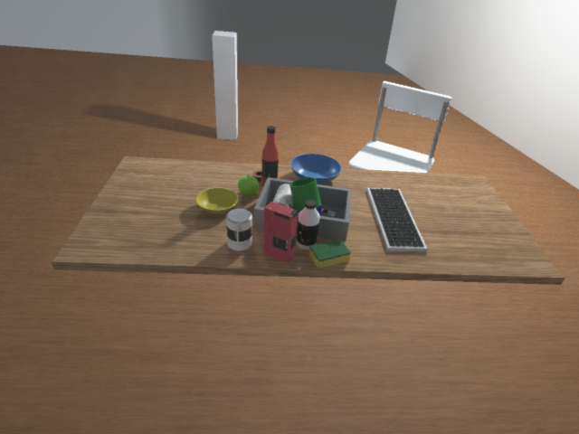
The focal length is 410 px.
Q: How do the bottle at <308, 226> and pixel <318, 166> compare, which is closer to the camera?
A: the bottle at <308, 226>
Q: How much is the distance from the bottle at <308, 226> to the mug at <304, 193>, in feet?
A: 0.4 feet
Q: Not the pixel distance, the real one: how far is the box at <280, 231> from the can at <239, 229>, in feet?
A: 0.4 feet
Q: Between pixel <384, 154> and the box at <280, 231>, which is nearer the lens?
A: the box at <280, 231>
Q: distance from camera to the can at <239, 229>, in feet?
A: 3.9 feet
